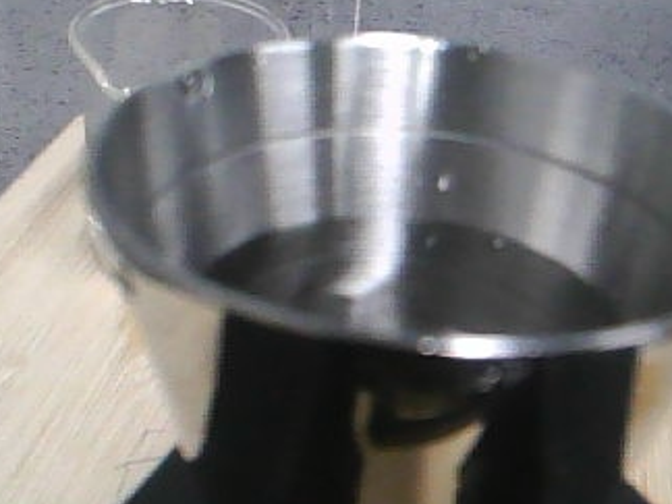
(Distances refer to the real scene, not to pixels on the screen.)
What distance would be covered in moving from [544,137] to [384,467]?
0.169 feet

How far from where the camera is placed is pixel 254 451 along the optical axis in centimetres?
6.4

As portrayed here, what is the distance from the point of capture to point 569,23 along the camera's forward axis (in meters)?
0.449

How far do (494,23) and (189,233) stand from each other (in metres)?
0.375

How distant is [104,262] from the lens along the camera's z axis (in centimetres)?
24.5

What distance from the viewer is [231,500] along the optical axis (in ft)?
0.234

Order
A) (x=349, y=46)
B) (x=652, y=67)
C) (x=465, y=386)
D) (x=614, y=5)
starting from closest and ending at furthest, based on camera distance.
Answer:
1. (x=465, y=386)
2. (x=349, y=46)
3. (x=652, y=67)
4. (x=614, y=5)

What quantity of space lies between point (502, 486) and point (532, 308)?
39mm

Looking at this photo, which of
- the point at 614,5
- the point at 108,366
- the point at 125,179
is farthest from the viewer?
the point at 614,5

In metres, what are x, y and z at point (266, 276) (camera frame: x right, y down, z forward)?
(-0.007, 0.002, 0.098)

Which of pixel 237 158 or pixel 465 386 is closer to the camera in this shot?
pixel 465 386

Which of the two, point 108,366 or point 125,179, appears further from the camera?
point 108,366

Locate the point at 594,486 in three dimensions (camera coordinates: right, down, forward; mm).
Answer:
(16, 15, 66)

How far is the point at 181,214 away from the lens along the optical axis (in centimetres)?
8.8

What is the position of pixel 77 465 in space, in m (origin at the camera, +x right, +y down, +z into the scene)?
(-0.051, 0.041, 0.210)

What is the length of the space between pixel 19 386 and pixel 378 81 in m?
0.147

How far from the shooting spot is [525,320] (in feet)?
0.319

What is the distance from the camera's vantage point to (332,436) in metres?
0.059

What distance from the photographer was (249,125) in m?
0.095

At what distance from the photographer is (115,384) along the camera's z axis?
0.748 feet

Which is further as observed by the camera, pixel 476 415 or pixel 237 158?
pixel 237 158

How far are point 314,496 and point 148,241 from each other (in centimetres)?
2.6
